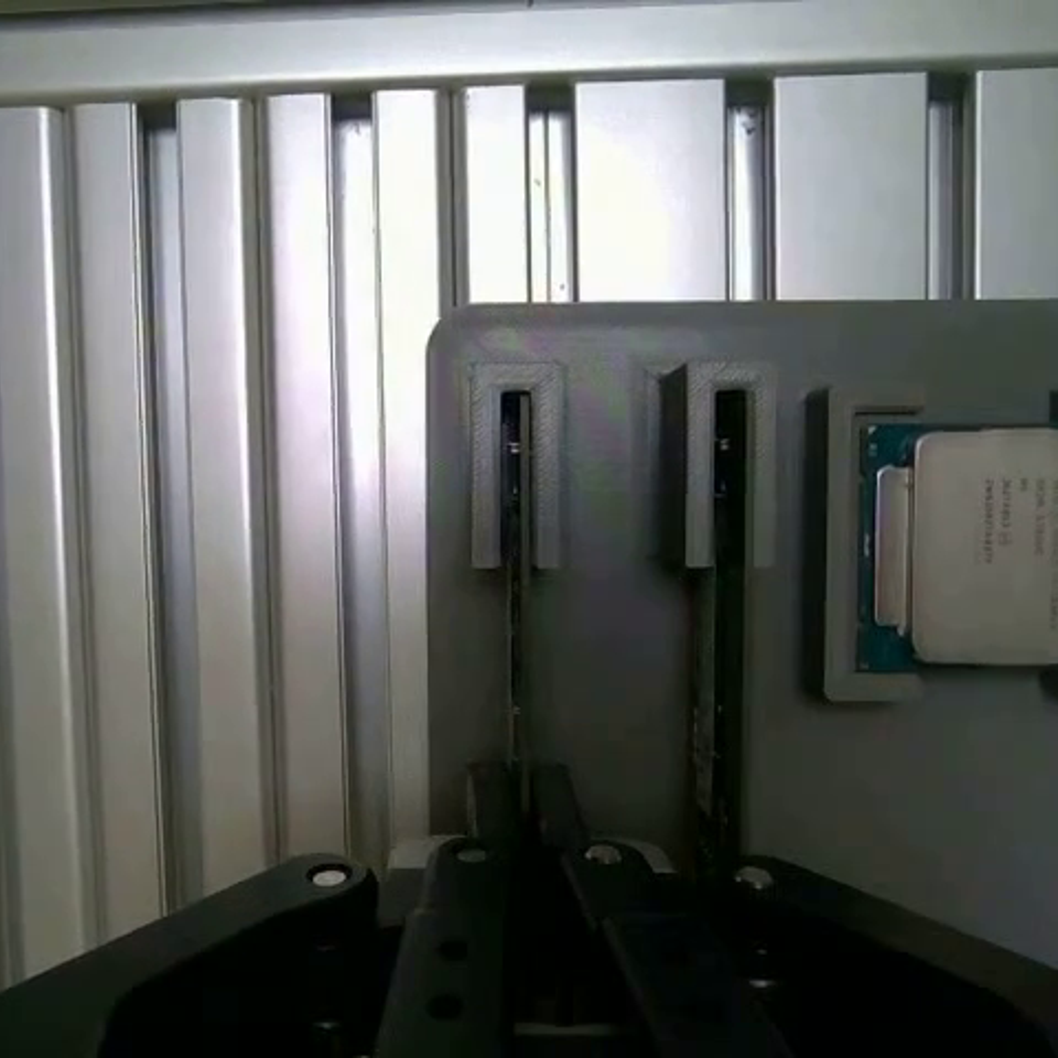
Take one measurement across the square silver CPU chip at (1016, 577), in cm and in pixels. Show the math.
True size ≈ 4.0 cm
Edge pixels: (1015, 665), (1020, 429)
Size in pixels = sqrt((1020 - 1015)^2 + (665 - 429)^2) = 236 px
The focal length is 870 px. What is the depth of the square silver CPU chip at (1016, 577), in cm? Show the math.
Distance = focal length * true size / size in pixels = 870 * 4.0 / 236 = 14.7 cm
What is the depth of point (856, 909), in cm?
9.4
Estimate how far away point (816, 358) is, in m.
0.158
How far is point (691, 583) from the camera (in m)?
0.160
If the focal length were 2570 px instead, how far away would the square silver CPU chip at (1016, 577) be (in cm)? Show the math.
Distance = focal length * true size / size in pixels = 2570 * 4.0 / 236 = 43.6 cm
